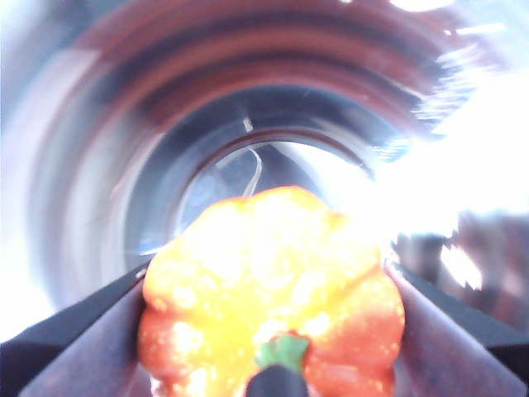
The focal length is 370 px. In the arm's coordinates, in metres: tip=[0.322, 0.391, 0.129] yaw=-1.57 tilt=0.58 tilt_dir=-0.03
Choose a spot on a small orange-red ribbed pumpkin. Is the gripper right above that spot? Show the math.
Small orange-red ribbed pumpkin: pixel (273, 297)
Where the gripper would land: (270, 269)
Gap right in the image ≈ 0.000 m
Gap up in the image ≈ -0.007 m
Image right, in the arm's axes = (cos(yaw), sin(yaw)) = (cos(-1.57), sin(-1.57)) = (0.001, -1.000)
Image up, in the arm's axes = (-sin(yaw), cos(yaw)) = (1.000, 0.001)
Move = gap right × image right + gap up × image up = 0.000 × (0.001, -1.000) + (-0.007) × (1.000, 0.001) = (-0.007, 0.000) m
New position = tip + move = (0.322, 0.391) + (-0.007, 0.000) = (0.315, 0.391) m
Length of the move = √((-0.007)² + 0.000²) = 0.007 m
Lined up (within 0.02 m)? 0.007 < 0.02, so yes
